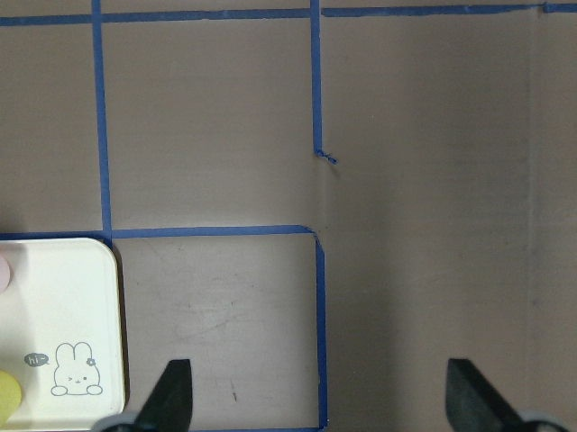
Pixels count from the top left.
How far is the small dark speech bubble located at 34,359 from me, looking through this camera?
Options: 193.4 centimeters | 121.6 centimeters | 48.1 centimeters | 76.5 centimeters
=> 48.1 centimeters
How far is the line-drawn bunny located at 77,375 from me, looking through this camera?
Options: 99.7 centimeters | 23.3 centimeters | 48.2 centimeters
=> 48.2 centimeters
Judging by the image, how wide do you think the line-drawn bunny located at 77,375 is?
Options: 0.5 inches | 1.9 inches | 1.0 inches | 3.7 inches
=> 1.9 inches
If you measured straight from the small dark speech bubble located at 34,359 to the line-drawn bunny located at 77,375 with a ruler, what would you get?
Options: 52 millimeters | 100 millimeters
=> 52 millimeters
